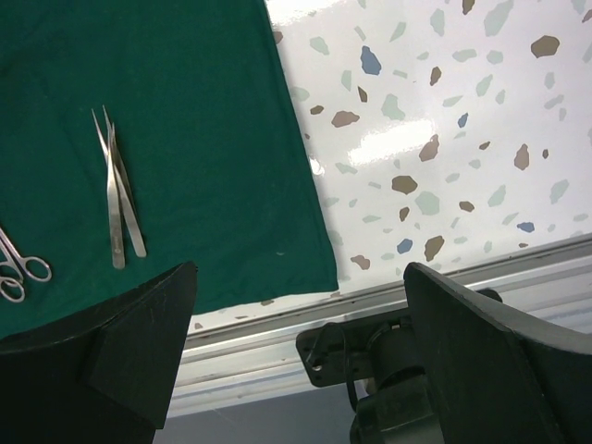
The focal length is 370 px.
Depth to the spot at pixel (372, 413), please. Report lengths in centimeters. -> Approx. 25.1cm
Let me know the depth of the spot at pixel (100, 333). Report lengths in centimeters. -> Approx. 7.9cm
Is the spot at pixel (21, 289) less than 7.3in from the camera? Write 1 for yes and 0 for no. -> 0
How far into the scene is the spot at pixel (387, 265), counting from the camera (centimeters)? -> Approx. 33.4cm
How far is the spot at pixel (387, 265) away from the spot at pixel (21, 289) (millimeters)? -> Approx. 352mm
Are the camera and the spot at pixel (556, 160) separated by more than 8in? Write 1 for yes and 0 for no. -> 1
